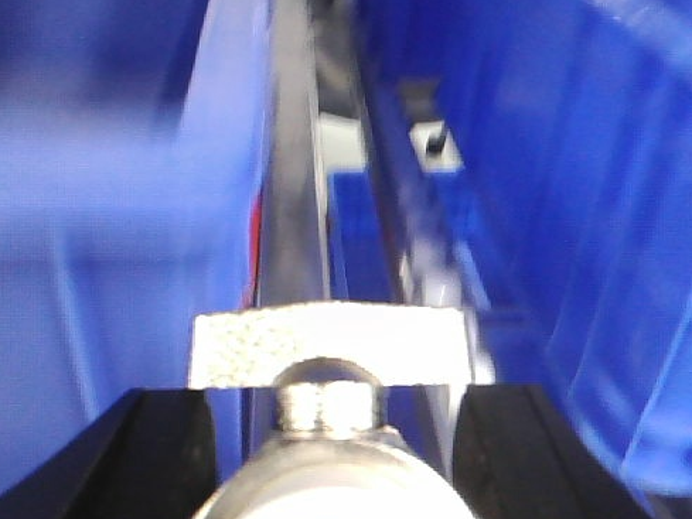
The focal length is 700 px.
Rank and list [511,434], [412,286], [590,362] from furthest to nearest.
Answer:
[412,286]
[590,362]
[511,434]

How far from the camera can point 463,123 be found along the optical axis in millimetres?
463

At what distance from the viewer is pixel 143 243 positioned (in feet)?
0.491

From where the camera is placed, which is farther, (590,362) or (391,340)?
(590,362)

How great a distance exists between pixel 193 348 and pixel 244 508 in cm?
3.2

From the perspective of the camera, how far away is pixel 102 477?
86 millimetres

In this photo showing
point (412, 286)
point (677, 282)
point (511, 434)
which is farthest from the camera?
point (412, 286)

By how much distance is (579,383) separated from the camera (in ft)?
1.029

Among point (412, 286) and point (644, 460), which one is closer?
point (644, 460)

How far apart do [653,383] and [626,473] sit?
4.6 centimetres

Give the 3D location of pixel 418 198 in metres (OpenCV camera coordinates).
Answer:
(0.045, -0.038, 0.430)

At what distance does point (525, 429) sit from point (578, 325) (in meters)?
0.231

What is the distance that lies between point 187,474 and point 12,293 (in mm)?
87

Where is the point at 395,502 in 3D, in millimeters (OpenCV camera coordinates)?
(6, 30, 87)

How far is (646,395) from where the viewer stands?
27.0 centimetres

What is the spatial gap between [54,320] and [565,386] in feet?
0.796

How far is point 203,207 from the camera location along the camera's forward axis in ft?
0.485

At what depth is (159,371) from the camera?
17.8cm

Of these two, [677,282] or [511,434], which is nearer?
[511,434]

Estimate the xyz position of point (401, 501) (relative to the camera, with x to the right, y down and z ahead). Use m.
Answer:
(0.007, 0.030, 0.088)

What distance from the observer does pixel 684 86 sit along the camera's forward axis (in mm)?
229

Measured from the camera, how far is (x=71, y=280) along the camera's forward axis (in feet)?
0.509

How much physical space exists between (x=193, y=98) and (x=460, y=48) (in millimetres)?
339
